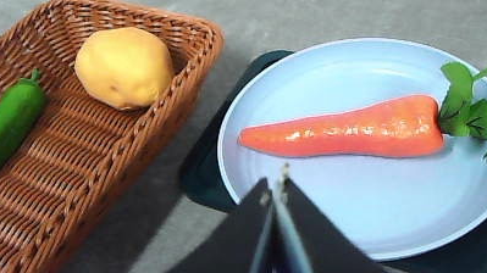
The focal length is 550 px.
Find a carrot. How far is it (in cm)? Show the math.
Location: (399, 127)
Opposite edges: (257, 150), (437, 122)
Span in pixels = √((437 - 257)² + (150 - 122)²) = 182 px
Physical span ≈ 12.5 cm
Distance = focal length · physical span / span in pixels = 550 · 12.5 / 182 = 37.8 cm
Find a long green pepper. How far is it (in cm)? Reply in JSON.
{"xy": [5, 127], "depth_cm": 41.6}
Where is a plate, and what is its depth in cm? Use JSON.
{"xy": [402, 209], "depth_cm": 35.1}
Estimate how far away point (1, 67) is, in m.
0.449
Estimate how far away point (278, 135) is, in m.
0.383
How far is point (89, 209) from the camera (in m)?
0.323
